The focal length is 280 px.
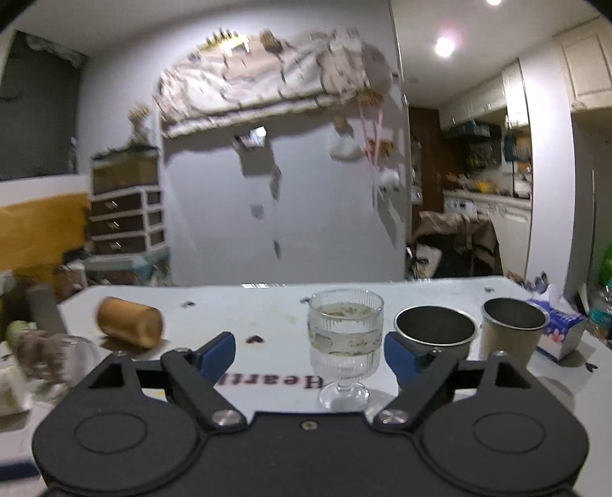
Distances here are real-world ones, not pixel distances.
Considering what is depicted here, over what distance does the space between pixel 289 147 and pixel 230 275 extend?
643 mm

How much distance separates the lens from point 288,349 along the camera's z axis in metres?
0.409

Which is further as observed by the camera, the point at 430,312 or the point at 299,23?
the point at 299,23

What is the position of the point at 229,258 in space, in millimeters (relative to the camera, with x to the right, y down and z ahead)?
(-387, -35, 1288)

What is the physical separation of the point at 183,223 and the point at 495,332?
4.325ft

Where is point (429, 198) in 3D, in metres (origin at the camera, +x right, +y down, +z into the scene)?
(1.404, -0.806, 3.153)

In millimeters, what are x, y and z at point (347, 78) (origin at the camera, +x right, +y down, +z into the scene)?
(147, -783, 1000)

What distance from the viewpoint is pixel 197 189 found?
1205 millimetres

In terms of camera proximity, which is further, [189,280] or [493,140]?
[493,140]

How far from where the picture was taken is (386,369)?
0.346 metres

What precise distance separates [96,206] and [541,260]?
8.271 feet

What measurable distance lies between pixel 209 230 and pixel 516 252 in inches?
79.74

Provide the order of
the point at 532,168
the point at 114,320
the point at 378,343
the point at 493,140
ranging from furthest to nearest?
1. the point at 493,140
2. the point at 532,168
3. the point at 114,320
4. the point at 378,343

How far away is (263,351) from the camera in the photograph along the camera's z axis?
40.2cm

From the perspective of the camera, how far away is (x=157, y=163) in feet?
3.761

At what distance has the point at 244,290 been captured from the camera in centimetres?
64.7

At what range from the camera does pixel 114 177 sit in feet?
3.339

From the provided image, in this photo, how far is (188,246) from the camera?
50.43 inches

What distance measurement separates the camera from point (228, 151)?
45.36 inches

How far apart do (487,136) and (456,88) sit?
59.6cm

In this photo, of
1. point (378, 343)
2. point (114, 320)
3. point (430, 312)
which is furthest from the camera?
point (114, 320)

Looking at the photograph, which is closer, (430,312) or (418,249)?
(430,312)

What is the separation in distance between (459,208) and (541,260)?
51.43 inches
